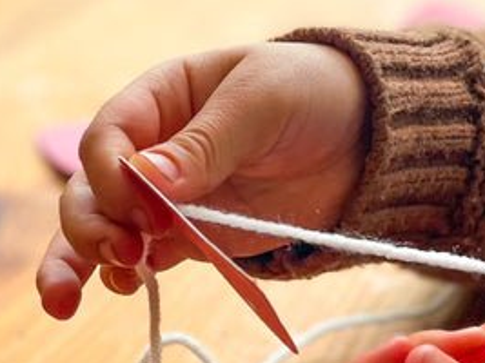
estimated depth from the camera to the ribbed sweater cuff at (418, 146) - 438 millimetres
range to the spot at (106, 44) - 592 millimetres
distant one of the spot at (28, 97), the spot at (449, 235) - the spot at (28, 97)
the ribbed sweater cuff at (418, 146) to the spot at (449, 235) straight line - 32 millimetres
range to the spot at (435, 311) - 477 millimetres
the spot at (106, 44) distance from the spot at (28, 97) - 48 millimetres
